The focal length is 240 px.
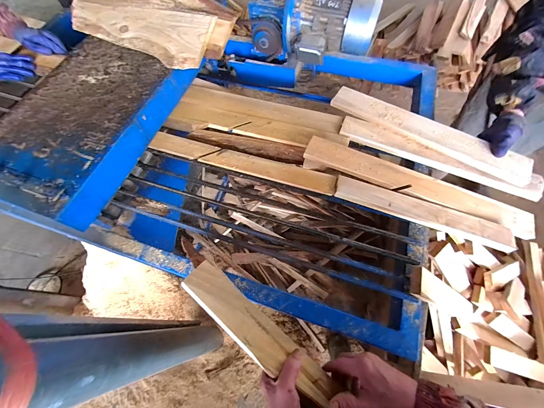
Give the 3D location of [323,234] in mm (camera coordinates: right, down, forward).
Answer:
(277, 166, 1283)

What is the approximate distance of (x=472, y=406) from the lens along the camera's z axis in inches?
12.33

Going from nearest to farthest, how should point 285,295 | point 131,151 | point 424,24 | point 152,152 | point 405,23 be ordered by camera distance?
point 285,295
point 131,151
point 152,152
point 424,24
point 405,23

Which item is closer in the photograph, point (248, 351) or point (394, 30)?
point (248, 351)

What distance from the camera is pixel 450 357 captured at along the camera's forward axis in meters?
0.773

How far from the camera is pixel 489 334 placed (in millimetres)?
758

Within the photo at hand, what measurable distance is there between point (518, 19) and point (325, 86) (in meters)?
1.544

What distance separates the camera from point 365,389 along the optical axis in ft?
1.125

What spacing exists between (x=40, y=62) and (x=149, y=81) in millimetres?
563

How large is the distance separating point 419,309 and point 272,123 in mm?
558

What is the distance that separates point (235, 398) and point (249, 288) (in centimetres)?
95.6

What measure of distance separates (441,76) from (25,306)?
8.444 feet

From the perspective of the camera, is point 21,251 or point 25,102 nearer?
point 25,102

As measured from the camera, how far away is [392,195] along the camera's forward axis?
0.554m

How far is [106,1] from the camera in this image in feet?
2.202

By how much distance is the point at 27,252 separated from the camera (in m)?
1.375

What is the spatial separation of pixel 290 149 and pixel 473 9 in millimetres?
1936

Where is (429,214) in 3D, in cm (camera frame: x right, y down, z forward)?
(35.7, 2.4, 53.6)

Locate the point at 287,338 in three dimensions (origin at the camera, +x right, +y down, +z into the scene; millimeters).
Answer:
(27, 237, 417)

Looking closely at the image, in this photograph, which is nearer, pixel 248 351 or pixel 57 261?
pixel 248 351

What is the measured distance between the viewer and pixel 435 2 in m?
1.568

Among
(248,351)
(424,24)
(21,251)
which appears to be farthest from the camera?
(424,24)

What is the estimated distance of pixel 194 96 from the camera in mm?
733
